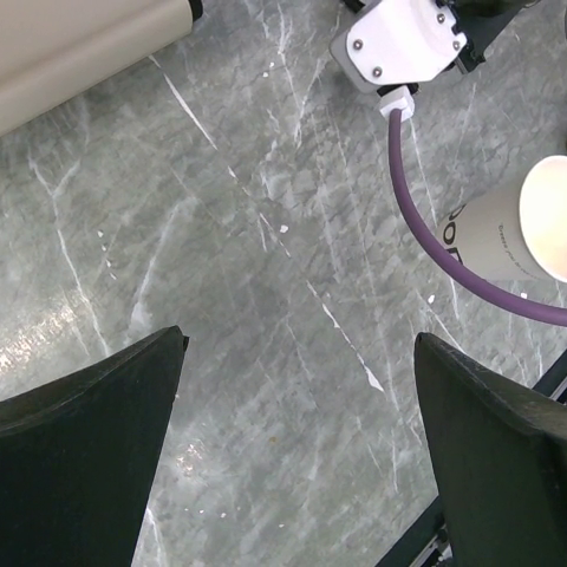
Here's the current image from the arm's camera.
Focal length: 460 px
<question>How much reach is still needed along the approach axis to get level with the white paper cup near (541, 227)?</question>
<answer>0.17 meters more.</answer>
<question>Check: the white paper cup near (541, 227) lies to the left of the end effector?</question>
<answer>No.</answer>
